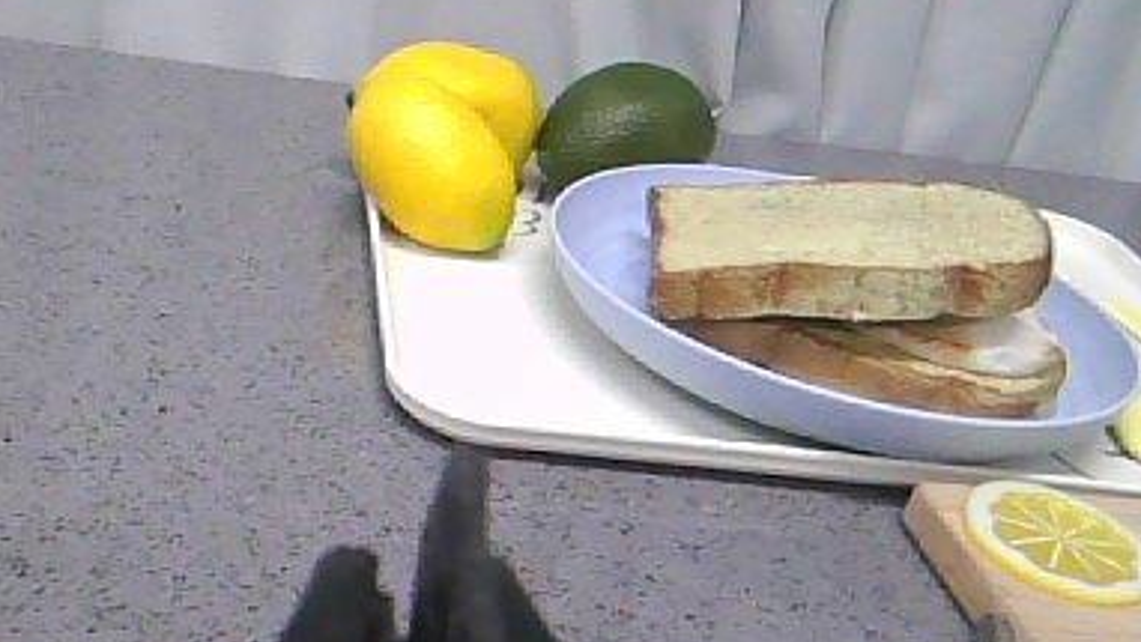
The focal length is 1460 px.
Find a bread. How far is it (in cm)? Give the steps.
Location: (742, 249)
Endpoints: (652, 250), (1049, 250)
Apparent size = 1049 - 652 = 397 px
Real size ≈ 13.7 cm
Distance = focal length × real size / apparent size = 1460 × 13.7 / 397 = 50.4 cm
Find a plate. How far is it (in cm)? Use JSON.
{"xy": [601, 240], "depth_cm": 60.9}
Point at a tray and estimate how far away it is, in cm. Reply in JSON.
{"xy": [491, 353], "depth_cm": 53.6}
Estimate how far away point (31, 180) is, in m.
0.603
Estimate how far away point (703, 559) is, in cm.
44.1
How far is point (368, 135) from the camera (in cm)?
59.4
